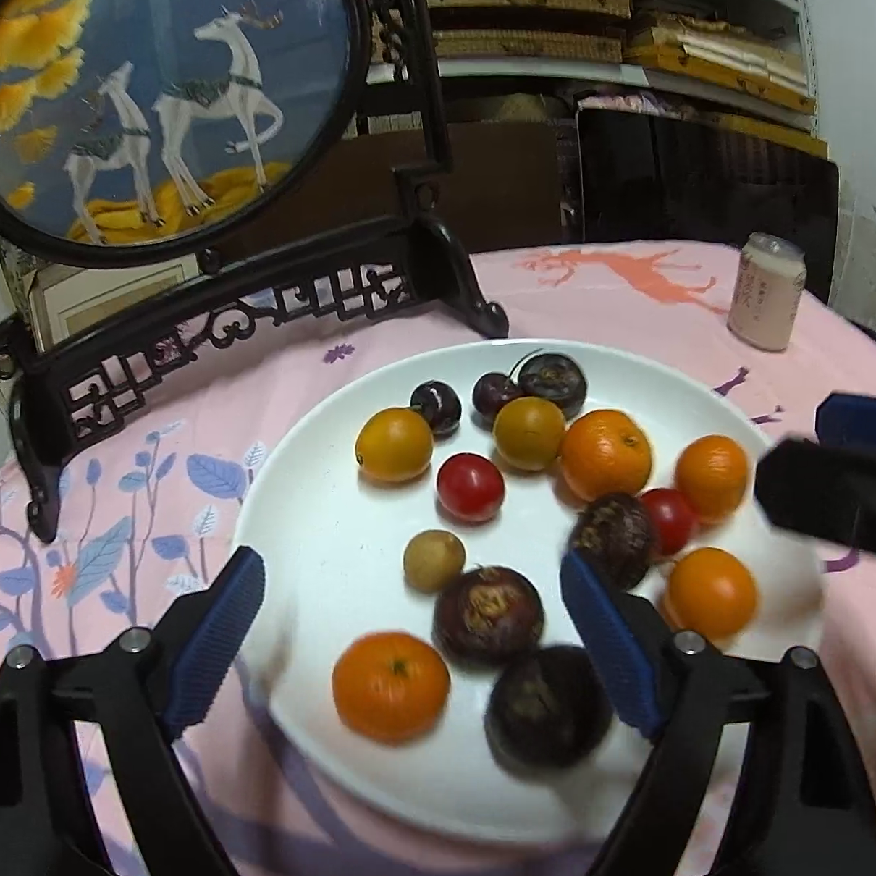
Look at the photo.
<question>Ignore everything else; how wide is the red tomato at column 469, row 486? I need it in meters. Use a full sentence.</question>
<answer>The real width of the red tomato at column 469, row 486 is roughly 0.030 m.</answer>
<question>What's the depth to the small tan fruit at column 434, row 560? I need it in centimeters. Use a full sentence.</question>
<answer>In camera coordinates, the small tan fruit at column 434, row 560 has a depth of 16.3 cm.</answer>
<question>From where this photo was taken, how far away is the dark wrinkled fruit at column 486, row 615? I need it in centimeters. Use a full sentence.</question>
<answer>The camera sees the dark wrinkled fruit at column 486, row 615 at a depth of 13.9 cm.</answer>
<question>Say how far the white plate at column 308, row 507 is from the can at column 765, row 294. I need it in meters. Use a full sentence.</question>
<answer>A string stretched from the white plate at column 308, row 507 to the can at column 765, row 294 would measure 0.371 m.</answer>
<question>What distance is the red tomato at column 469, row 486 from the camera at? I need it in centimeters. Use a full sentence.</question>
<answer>In camera coordinates, the red tomato at column 469, row 486 has a depth of 18.8 cm.</answer>
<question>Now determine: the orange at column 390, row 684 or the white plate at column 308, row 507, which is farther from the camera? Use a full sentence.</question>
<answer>Seen from the camera, of the orange at column 390, row 684 and the white plate at column 308, row 507 the further one is the white plate.</answer>
